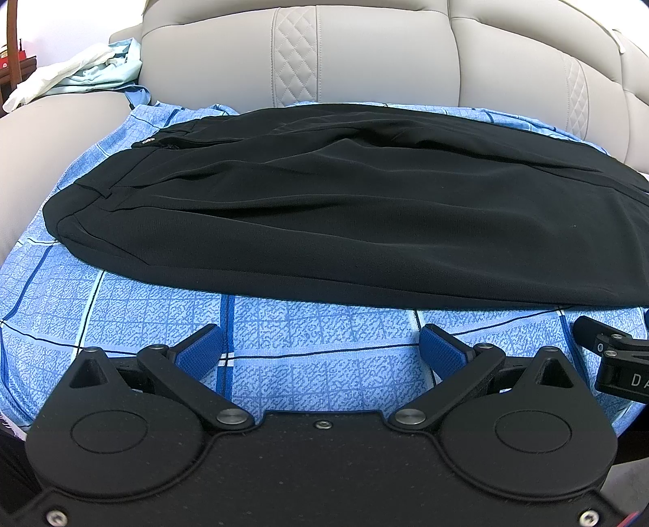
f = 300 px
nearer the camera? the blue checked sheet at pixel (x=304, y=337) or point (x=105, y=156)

the blue checked sheet at pixel (x=304, y=337)

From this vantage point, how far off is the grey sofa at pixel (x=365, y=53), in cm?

48.6 centimeters

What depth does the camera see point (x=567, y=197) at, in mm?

235 millimeters

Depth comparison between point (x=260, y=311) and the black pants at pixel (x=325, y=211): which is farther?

the black pants at pixel (x=325, y=211)

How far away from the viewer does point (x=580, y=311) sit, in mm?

156 millimeters

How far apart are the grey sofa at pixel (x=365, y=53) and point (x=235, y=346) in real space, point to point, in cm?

56.6 centimeters

